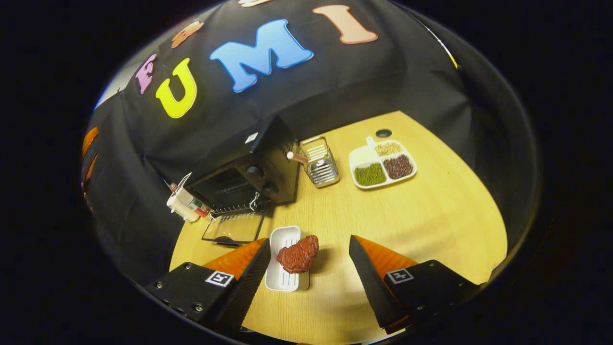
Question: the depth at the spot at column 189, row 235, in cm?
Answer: Looks like 51.9 centimeters.

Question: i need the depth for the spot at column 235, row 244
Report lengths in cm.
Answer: Its depth is about 35.0 centimeters.

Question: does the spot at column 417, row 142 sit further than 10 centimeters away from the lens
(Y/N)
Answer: Y

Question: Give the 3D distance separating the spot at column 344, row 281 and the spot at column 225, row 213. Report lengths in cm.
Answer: Looks like 41.3 centimeters.

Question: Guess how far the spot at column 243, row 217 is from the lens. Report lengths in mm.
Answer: Estimated at 422 millimeters.

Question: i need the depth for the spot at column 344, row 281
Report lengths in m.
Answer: Maybe 0.196 meters.

